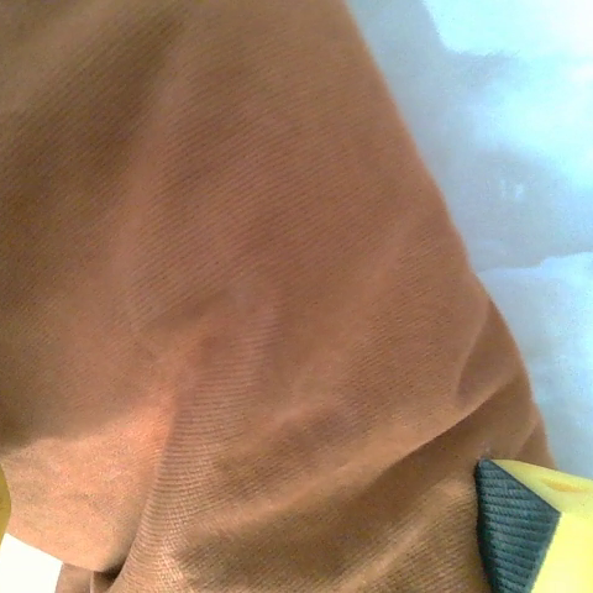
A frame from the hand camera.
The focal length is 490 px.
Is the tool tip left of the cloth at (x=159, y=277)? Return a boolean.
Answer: False
